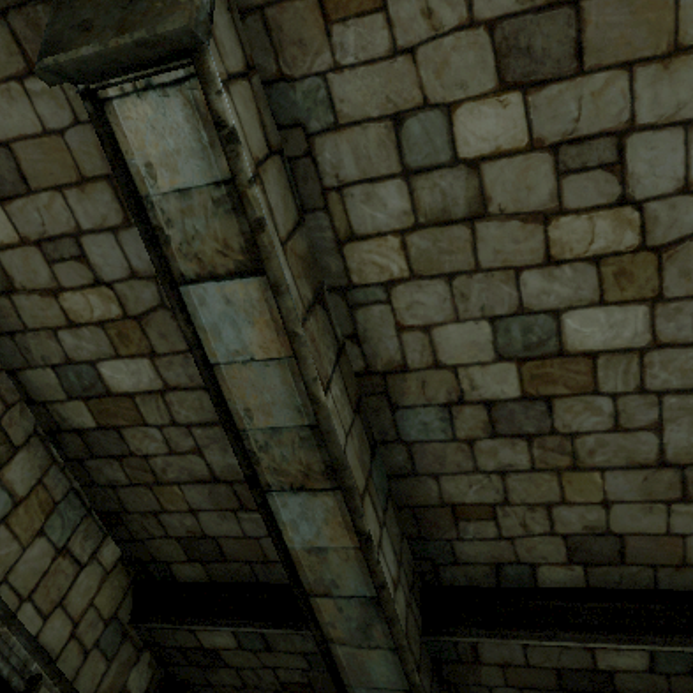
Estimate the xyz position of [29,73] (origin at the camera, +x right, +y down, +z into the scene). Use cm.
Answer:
(-205, -177, 351)

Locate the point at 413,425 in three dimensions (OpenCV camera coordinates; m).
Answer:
(0.54, 0.60, 4.57)

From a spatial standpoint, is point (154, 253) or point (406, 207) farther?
point (406, 207)

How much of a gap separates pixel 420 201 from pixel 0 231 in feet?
10.6

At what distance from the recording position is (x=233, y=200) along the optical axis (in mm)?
2984

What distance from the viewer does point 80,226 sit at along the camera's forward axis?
4.14 metres

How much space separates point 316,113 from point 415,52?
0.69 metres

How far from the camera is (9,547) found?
5.28 metres

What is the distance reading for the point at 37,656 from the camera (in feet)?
17.9

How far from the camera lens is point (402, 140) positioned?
10.7 feet

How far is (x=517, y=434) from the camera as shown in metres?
4.40

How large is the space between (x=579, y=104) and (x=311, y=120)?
5.10ft

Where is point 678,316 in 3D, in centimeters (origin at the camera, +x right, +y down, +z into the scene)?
(212, -20, 353)

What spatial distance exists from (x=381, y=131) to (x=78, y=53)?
1639mm

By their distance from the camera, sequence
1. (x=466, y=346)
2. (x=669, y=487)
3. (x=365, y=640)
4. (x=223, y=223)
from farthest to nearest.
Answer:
(x=365, y=640)
(x=669, y=487)
(x=466, y=346)
(x=223, y=223)

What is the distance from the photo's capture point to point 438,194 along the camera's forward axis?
3.40 meters

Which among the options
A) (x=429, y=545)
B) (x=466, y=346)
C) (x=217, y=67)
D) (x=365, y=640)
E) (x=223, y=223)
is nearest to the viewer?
(x=217, y=67)

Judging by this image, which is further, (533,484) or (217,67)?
(533,484)

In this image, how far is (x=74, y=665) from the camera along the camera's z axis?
591 centimetres

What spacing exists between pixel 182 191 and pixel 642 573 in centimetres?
478

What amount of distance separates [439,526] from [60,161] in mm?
4205

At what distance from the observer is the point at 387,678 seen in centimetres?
515

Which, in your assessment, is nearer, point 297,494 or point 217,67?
point 217,67
